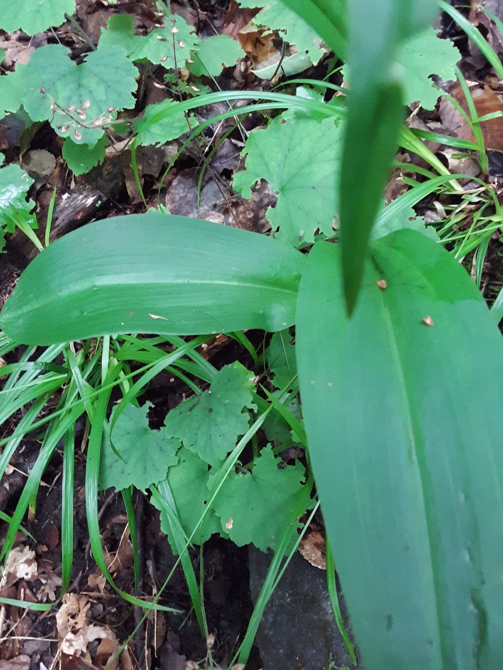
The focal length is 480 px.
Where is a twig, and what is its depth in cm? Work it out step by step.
Location: (197, 143)
Opposite edges: (173, 33), (236, 227)
Apparent size = √((236 − 173)² + (227 − 33)²) = 204 px
Real size ≈ 14.2 cm
Distance from the camera = focal length × real size / apparent size = 480 × 14.2 / 204 = 33.4 cm
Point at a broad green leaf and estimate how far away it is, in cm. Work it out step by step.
Location: (296, 175)
Opposite edges: (288, 114), (305, 244)
Apparent size = √((305 − 288)² + (244 − 114)²) = 131 px
Real size ≈ 7.3 cm
Distance from the camera = focal length × real size / apparent size = 480 × 7.3 / 131 = 26.7 cm
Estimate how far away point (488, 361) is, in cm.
16.0
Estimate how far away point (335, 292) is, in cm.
17.7
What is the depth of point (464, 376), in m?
0.16
